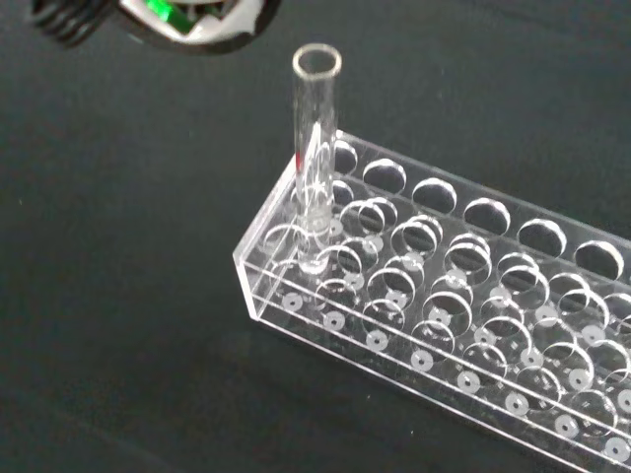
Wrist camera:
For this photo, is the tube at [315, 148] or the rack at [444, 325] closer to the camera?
the tube

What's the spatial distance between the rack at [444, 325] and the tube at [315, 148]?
approximately 12.6 centimetres

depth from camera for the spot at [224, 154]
approximately 36.0 centimetres

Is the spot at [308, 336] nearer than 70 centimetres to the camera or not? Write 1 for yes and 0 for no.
1

